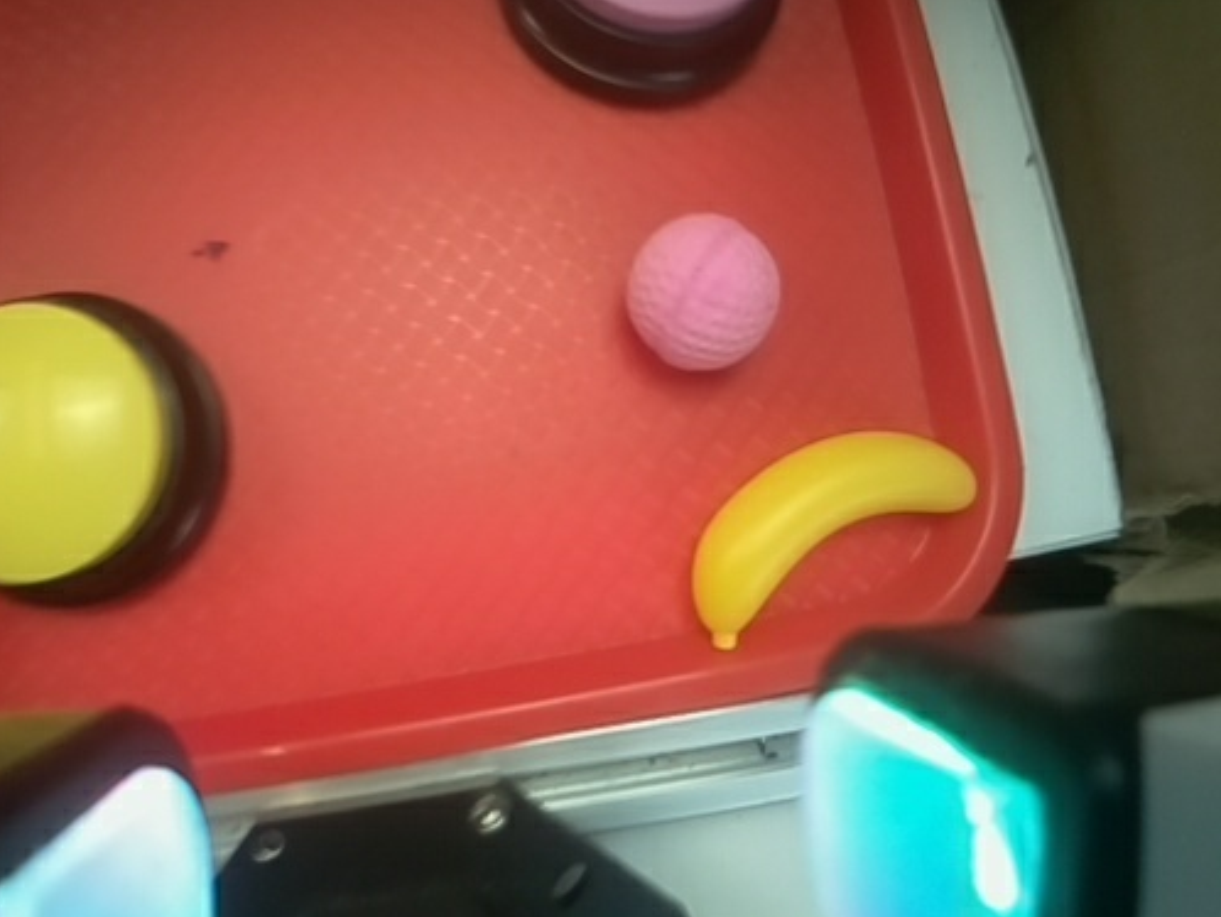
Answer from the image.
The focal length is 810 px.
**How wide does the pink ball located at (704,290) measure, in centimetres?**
The pink ball located at (704,290): about 3.9 cm.

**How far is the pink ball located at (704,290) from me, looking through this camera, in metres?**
About 0.208 m from the camera.

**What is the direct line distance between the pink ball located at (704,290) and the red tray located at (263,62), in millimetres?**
I'd say 155 mm.

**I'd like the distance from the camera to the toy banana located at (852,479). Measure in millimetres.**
227 mm or so.

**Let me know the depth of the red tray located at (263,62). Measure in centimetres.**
I'd say 24.5 cm.

